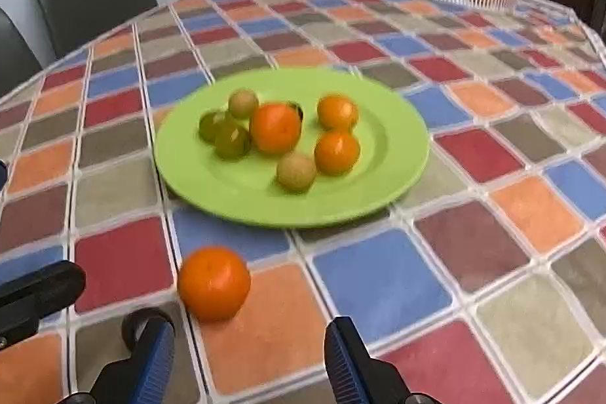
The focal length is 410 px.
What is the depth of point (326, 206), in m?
0.253
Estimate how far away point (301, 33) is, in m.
0.524
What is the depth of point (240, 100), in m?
0.344
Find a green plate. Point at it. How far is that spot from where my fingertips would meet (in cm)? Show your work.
Where the fingertips would meet: pixel (252, 329), depth ≈ 12.9 cm
Green plate: pixel (394, 173), depth ≈ 27.0 cm
Forward = object depth - fingertip depth = 27.0 - 12.9 = 14.1 cm
Right of the fingertips ≈ 10.1 cm
Down from the fingertips ≈ -6.8 cm
Distance = √(forward² + right² + down²) = √(14.1² + 10.1² + (-6.8)²) = 18.6 cm
